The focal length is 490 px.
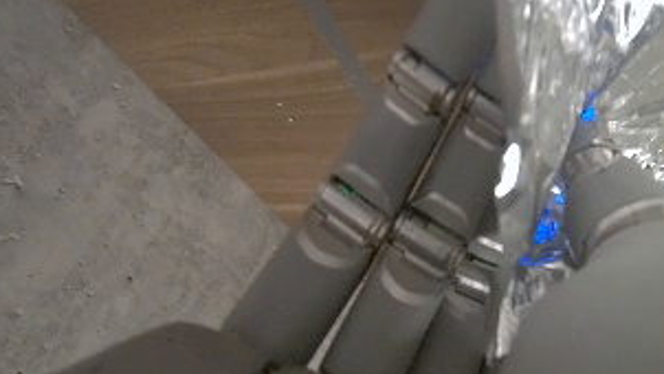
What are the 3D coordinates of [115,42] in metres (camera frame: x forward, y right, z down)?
(0.513, -0.177, -0.108)

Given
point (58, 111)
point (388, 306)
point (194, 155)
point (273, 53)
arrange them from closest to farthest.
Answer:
point (388, 306)
point (273, 53)
point (58, 111)
point (194, 155)

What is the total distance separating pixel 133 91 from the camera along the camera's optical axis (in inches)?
21.46

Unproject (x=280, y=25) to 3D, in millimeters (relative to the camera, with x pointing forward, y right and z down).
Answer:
(414, -32, -108)

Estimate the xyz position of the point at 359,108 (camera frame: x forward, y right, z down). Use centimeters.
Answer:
(44.7, 2.7, -6.0)

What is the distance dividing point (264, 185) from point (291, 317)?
0.531 meters

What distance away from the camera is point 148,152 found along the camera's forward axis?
556 mm

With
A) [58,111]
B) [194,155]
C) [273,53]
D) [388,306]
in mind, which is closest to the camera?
[388,306]

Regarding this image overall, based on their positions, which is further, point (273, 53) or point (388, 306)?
point (273, 53)

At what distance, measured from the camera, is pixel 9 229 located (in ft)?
1.528

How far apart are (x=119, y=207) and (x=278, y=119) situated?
0.169 m

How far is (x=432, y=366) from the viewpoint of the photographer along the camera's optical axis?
0.103m

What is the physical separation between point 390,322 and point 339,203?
24 millimetres

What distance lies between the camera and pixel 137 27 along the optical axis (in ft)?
1.597

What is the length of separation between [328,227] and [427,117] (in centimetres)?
3.0

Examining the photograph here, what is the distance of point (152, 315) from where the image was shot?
0.547 meters

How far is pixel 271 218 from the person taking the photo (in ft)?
2.214

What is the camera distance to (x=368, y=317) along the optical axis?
0.098 m

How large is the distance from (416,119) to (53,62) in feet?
1.522

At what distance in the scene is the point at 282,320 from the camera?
0.091 meters

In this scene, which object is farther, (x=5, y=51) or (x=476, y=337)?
(x=5, y=51)

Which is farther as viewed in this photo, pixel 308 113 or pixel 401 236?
pixel 308 113

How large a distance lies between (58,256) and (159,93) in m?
0.166
